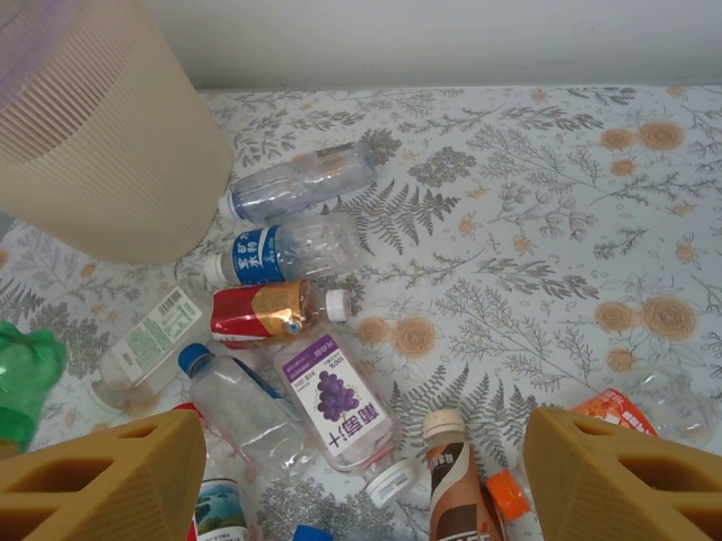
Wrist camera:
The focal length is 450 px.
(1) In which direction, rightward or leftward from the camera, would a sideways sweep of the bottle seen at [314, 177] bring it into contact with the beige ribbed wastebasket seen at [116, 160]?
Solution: leftward
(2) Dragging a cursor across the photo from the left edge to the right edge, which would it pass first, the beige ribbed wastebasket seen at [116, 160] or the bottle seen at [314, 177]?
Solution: the beige ribbed wastebasket
